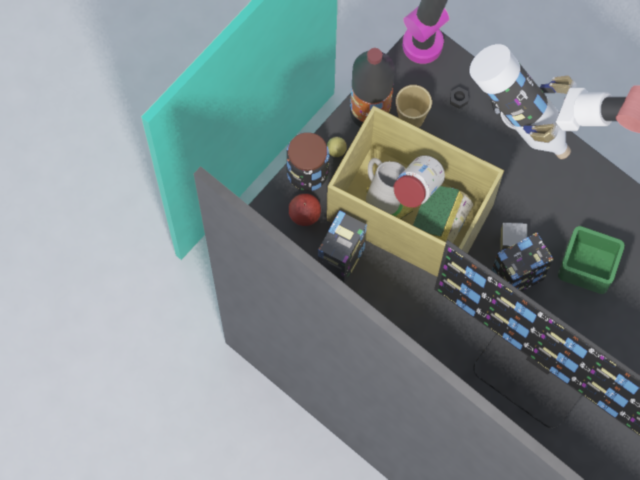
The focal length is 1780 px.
**Need depth of the jar at (307, 161) from the camera. (in m) Answer in a sentence.**
It's 3.72 metres away.

**Of the bottle at (517, 95) and pixel (259, 470), is the latter farther from the camera?**
Yep

**From where this photo was taken, how far away is the mug at (384, 185), in m? Tell me briefly.**
3.65 metres from the camera.

